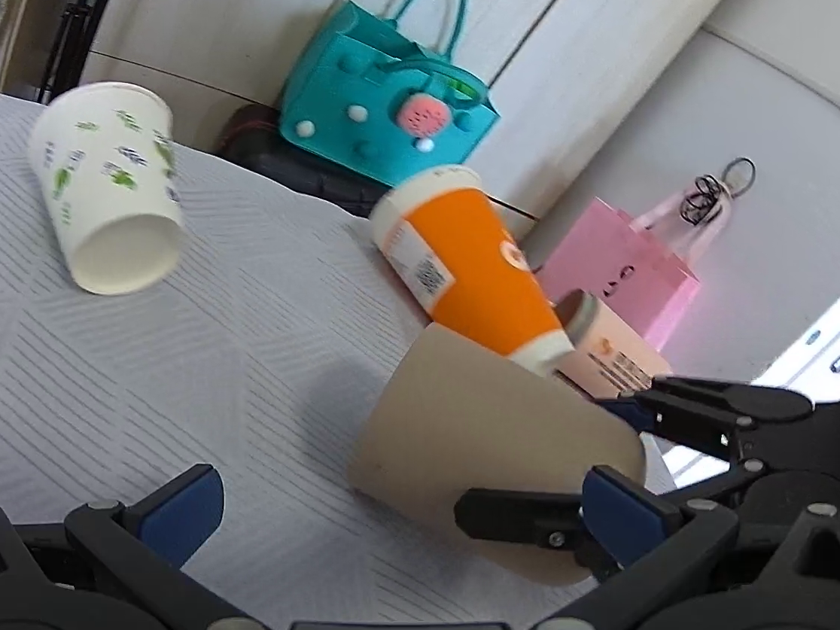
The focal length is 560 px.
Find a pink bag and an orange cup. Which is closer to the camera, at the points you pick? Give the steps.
Pink bag: at (634, 263), depth ≈ 96.1 cm
Orange cup: at (437, 229), depth ≈ 32.1 cm
Compare the depths: 32.1 < 96.1
Closer: orange cup
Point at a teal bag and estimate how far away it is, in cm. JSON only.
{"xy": [388, 107], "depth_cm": 74.8}
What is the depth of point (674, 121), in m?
1.031
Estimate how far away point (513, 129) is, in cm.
107.0
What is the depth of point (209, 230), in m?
0.285
